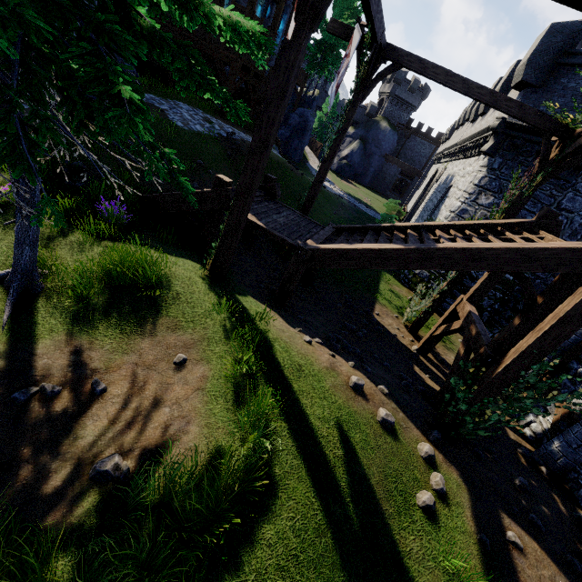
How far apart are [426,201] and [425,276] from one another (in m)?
13.2

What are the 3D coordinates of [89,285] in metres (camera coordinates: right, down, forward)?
(-3.74, -0.09, 5.41)

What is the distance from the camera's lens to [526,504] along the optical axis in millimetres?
5609

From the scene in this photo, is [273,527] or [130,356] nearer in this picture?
[273,527]

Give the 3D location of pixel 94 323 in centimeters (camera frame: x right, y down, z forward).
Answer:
(-343, 56, 507)

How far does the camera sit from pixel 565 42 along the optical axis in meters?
10.8

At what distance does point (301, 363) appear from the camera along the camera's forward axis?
5.44m

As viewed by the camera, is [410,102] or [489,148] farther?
[410,102]

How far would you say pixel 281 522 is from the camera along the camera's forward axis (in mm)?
3475

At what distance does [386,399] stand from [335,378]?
49.9 inches

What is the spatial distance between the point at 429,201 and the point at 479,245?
20184mm

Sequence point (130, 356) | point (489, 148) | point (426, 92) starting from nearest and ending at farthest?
point (130, 356)
point (489, 148)
point (426, 92)

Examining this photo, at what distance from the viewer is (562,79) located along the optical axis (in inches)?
431

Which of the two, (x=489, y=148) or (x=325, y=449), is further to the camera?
(x=489, y=148)

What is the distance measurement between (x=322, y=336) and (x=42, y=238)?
6.56 m

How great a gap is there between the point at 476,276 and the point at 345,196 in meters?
21.8

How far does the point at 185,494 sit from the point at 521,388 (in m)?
5.91

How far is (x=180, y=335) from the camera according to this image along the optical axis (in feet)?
17.1

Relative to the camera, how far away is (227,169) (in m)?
13.6

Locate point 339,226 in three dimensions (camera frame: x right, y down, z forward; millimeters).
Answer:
(1620, -2134, 9688)

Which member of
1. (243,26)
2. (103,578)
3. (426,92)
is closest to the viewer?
(103,578)

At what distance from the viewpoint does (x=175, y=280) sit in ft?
19.6

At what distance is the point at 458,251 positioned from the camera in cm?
603
